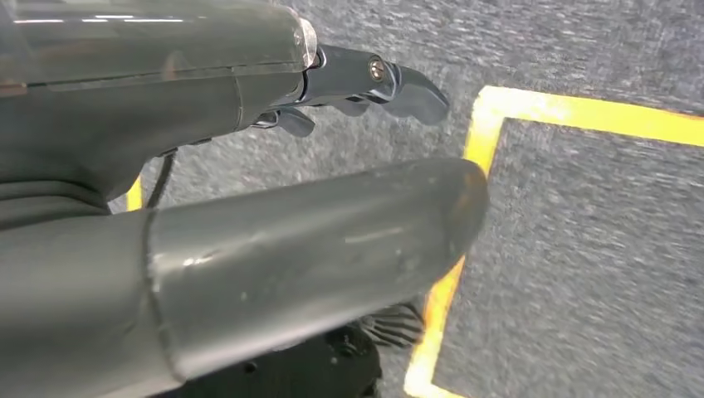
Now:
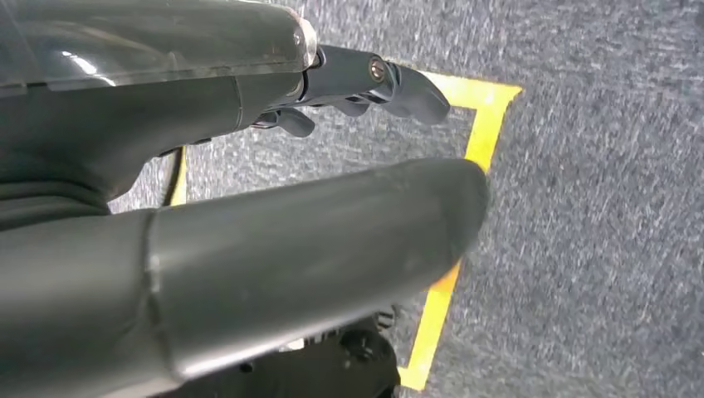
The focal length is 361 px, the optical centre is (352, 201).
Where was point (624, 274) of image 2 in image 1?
out of view
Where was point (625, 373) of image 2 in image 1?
out of view
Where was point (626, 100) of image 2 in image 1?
out of view
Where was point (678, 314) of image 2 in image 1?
out of view
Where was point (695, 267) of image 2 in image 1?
out of view
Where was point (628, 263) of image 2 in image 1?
out of view
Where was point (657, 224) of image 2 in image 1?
out of view
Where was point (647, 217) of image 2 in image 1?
out of view
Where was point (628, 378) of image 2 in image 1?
out of view
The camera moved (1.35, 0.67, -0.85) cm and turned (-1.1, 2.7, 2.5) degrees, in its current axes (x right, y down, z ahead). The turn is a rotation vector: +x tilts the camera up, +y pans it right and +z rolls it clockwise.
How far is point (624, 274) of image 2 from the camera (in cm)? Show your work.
Same point in image 1: out of view, so can't triangulate
Estimated depth ≈ 13.6 cm
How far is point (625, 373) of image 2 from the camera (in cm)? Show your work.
Same point in image 1: out of view, so can't triangulate
Estimated depth ≈ 14.5 cm
